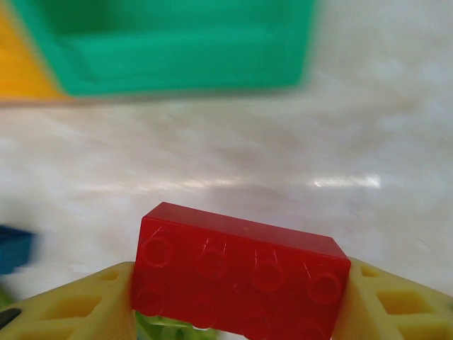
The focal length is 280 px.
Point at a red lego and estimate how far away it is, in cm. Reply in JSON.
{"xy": [258, 281], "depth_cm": 7.3}
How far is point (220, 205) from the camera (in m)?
0.16
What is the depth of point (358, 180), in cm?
15.5
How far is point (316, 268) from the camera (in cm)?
7.3
